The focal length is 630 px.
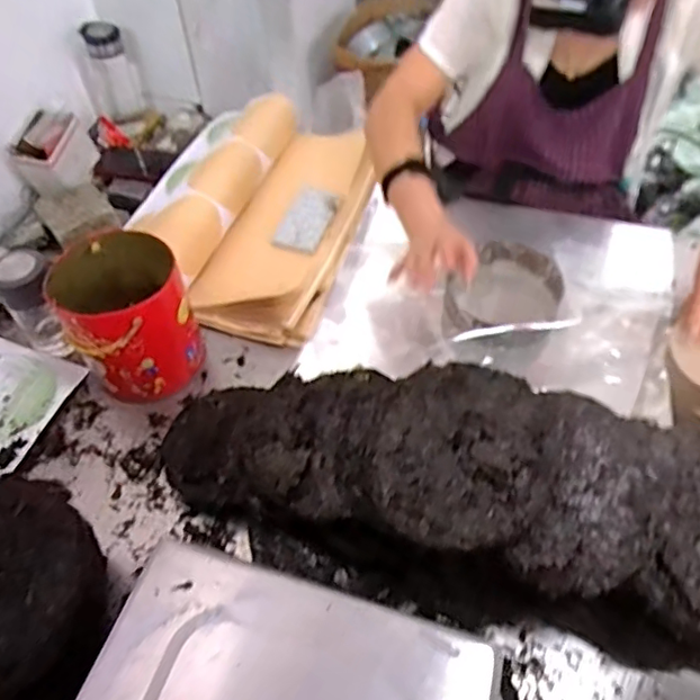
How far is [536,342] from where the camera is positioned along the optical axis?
92.5cm

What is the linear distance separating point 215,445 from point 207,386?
0.440 feet

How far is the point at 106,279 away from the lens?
34.37 inches

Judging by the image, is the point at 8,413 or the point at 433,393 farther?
the point at 8,413

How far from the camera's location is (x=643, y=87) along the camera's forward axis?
0.915m

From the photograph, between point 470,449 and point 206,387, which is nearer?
point 470,449

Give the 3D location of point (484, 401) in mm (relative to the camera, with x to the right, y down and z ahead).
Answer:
(141, 54, 655)

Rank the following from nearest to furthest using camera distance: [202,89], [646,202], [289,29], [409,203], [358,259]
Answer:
[409,203] < [358,259] < [202,89] < [289,29] < [646,202]

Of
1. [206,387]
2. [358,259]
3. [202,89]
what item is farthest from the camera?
[202,89]

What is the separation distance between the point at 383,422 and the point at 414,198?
12.42 inches

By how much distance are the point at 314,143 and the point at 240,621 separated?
0.860 m

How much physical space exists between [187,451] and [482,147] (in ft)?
2.212

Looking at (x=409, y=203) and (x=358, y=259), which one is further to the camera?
(x=358, y=259)

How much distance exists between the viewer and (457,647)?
52.3 centimetres

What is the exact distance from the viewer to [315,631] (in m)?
0.536

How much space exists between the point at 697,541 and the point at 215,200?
804 mm

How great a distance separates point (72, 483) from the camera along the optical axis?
827 millimetres

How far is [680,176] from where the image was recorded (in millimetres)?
1691

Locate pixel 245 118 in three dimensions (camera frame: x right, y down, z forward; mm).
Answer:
(-175, -389, 1053)

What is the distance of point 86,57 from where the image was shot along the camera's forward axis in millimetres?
1054

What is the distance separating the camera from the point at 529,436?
0.629 metres

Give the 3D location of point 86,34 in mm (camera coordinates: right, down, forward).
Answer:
(-414, -495, 983)

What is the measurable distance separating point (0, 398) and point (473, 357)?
67.2 centimetres
